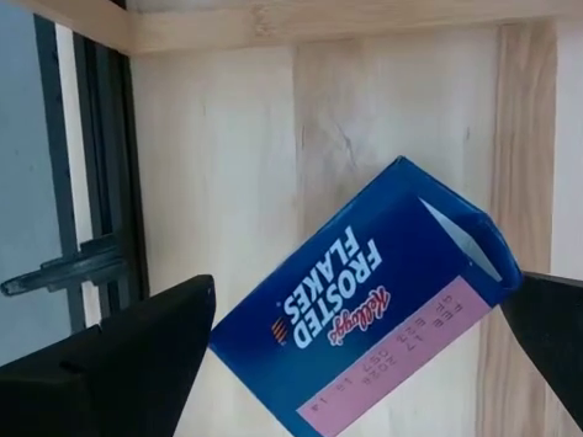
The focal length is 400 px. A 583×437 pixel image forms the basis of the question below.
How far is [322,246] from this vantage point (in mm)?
92

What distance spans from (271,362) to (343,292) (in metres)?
0.025

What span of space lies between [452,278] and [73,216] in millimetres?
219

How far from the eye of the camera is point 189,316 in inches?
3.69

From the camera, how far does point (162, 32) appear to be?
198 mm

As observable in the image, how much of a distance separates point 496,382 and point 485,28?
162 mm

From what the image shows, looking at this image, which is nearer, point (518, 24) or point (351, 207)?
point (351, 207)

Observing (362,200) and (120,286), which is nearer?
(362,200)

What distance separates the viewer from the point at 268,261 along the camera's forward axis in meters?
0.202

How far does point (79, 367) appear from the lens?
63mm

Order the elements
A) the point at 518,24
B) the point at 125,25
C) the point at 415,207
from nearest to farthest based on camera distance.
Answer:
the point at 415,207 → the point at 518,24 → the point at 125,25

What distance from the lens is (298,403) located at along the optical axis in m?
0.097

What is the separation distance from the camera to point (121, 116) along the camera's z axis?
21.5cm

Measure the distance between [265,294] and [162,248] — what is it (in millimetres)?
134

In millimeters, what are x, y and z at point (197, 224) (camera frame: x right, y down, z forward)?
(-48, 3, 209)

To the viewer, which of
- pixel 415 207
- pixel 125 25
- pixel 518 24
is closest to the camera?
pixel 415 207

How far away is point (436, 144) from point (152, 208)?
147 mm

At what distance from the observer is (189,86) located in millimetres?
201

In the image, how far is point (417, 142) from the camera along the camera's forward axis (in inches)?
7.08

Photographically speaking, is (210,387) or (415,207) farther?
(210,387)

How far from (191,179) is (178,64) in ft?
0.185

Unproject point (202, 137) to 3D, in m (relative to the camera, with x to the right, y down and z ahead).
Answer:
(-0.044, -0.041, 0.203)

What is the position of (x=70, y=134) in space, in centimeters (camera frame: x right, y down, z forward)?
(-11.9, -4.5, 22.3)
